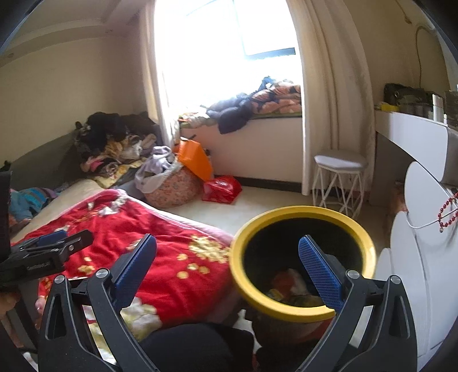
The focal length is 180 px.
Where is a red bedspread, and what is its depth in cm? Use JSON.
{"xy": [188, 277], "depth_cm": 27.8}
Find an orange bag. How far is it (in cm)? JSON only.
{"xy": [191, 154], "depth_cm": 153.3}
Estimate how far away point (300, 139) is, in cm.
124.5
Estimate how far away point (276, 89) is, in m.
1.194
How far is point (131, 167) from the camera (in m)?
1.633
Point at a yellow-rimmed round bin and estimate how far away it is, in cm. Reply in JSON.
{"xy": [264, 245], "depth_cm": 37.5}
